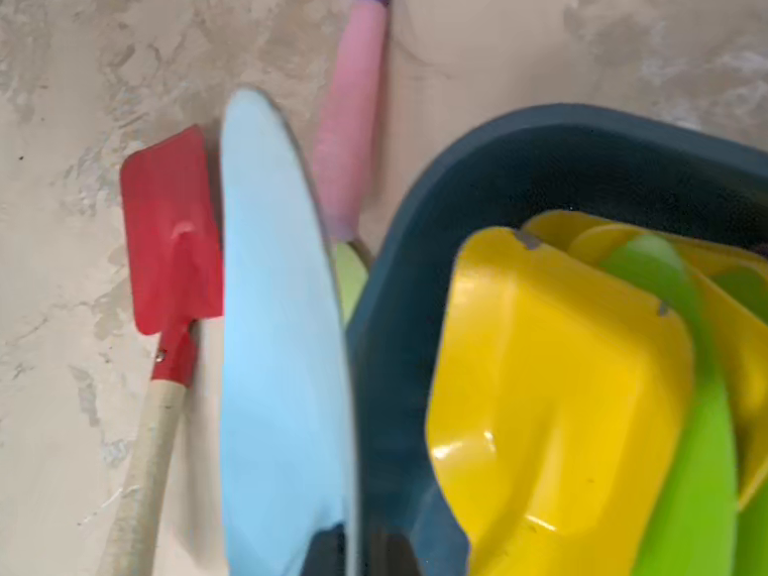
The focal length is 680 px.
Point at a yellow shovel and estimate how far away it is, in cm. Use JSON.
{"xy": [561, 389], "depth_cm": 17.1}
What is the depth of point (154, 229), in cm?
35.4
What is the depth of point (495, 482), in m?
0.186
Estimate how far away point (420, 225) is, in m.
0.204
